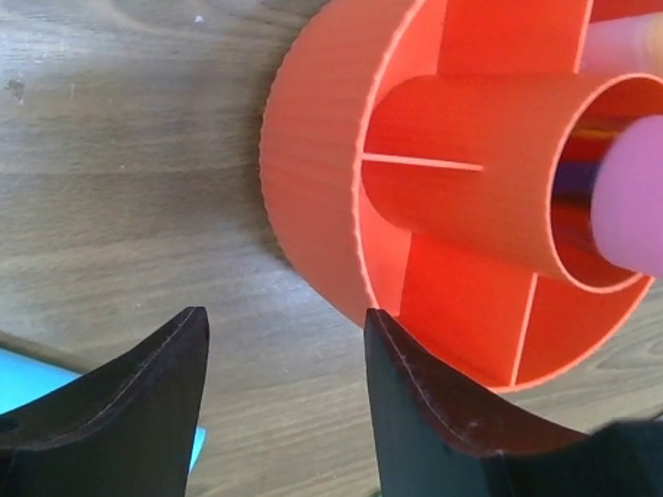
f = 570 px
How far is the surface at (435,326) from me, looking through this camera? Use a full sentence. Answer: In camera coordinates, the surface at (435,326) has a depth of 9.1 in.
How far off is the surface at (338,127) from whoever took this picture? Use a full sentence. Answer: The surface at (338,127) has a depth from the camera of 6.1 in.
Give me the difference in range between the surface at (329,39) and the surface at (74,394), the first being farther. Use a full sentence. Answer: The offset in depth of the surface at (329,39) relative to the surface at (74,394) is 3.5 in.
